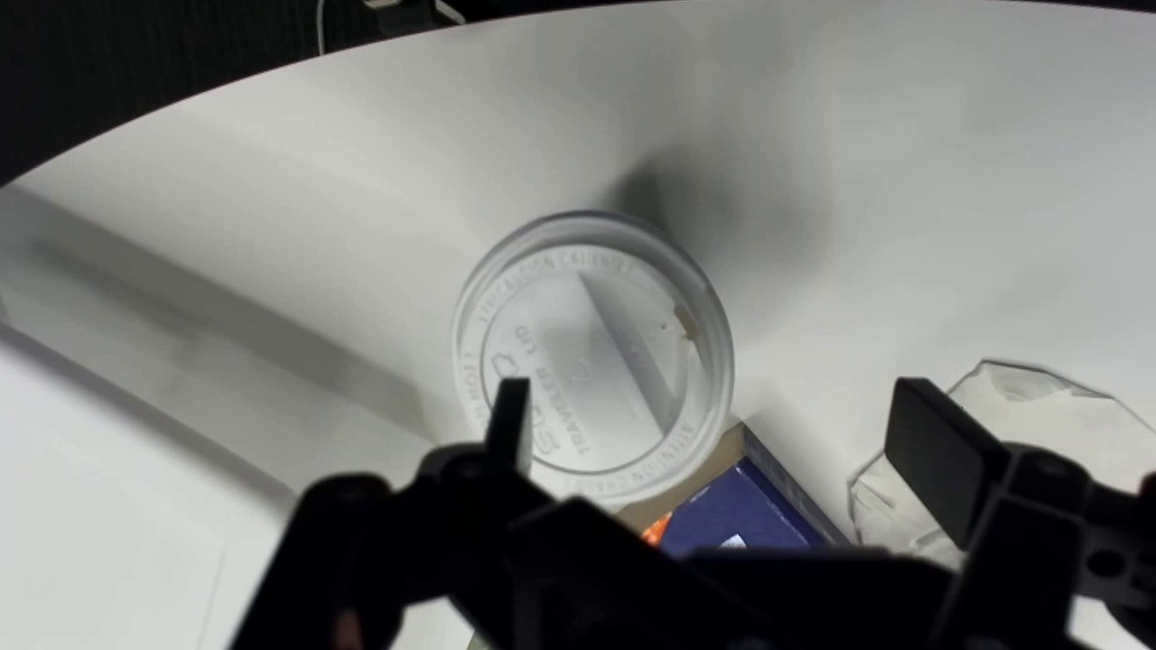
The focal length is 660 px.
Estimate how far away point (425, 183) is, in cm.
32.3
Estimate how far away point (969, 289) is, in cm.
28.6
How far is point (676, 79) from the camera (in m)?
0.29
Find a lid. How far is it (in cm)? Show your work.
Position in the image: (591, 317)
Opposite edges: (485, 258), (708, 453)
Span in pixels = sqrt((708 - 485)^2 + (453 - 258)^2) = 296 px
Actual span: about 8.9 cm
Depth = focal length * actual span / span in pixels = 660 * 8.9 / 296 = 19.8 cm
